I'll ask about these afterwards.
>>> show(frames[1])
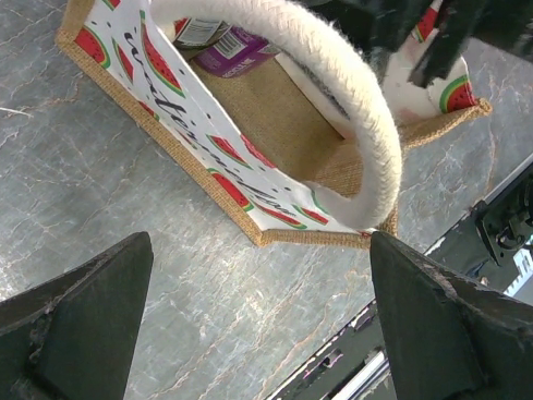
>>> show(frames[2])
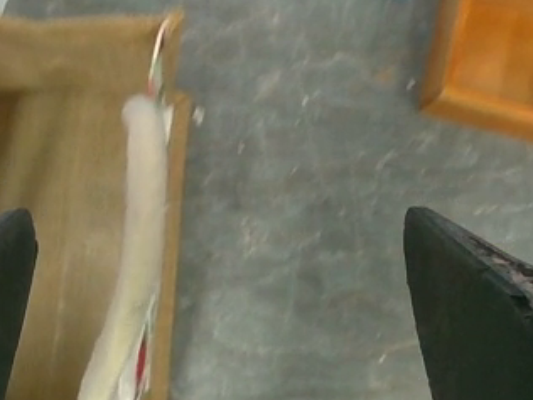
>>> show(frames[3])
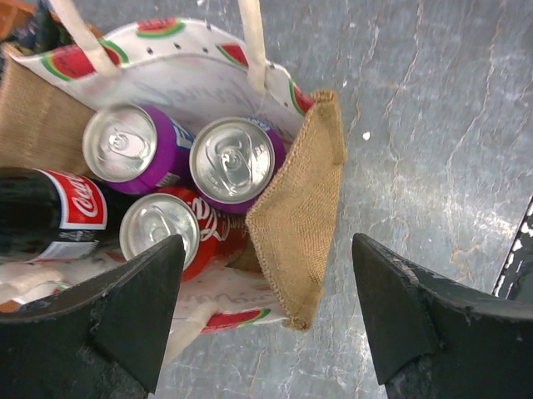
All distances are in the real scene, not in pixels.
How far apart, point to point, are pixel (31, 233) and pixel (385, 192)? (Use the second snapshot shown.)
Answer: about 31.8 centimetres
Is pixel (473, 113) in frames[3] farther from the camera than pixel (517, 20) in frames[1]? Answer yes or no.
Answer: yes
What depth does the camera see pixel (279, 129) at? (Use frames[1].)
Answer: about 36.9 centimetres
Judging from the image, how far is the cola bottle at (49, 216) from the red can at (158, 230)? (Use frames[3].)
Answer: about 5.8 centimetres
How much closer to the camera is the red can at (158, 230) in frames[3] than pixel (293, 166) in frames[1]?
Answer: 17.3 centimetres
